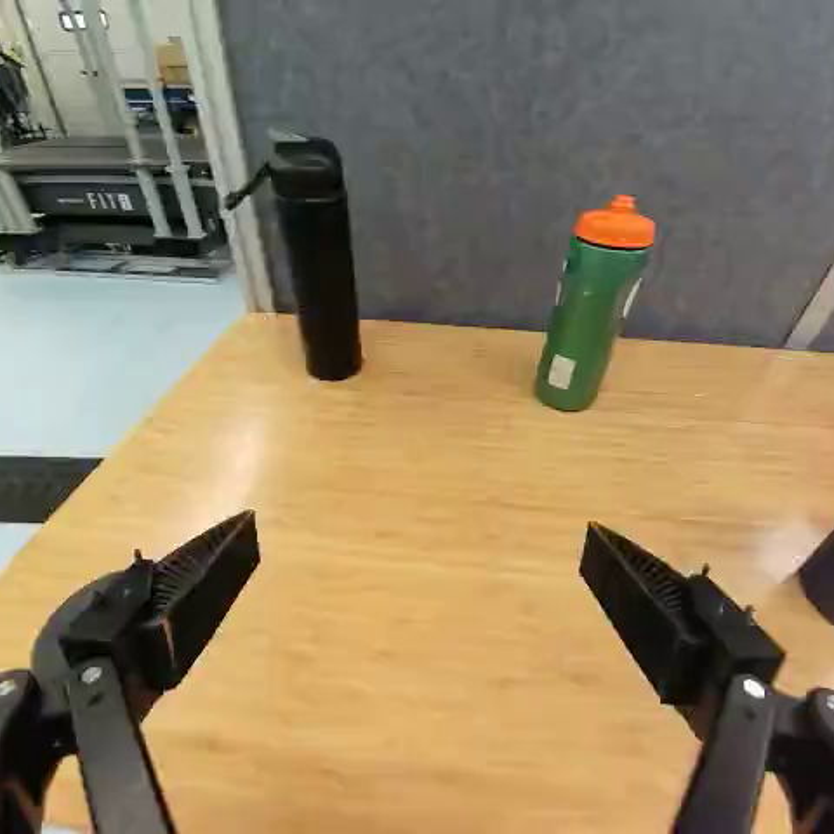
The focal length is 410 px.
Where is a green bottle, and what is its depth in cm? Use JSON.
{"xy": [596, 320], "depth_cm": 39.3}
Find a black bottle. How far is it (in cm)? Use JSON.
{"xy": [315, 261], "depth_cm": 41.2}
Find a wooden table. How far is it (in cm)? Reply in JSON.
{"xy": [405, 661], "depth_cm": 27.3}
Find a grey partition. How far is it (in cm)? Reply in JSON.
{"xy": [440, 141], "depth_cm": 50.0}
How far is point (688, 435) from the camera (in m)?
0.450
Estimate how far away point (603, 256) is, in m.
0.361
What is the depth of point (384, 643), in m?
0.281
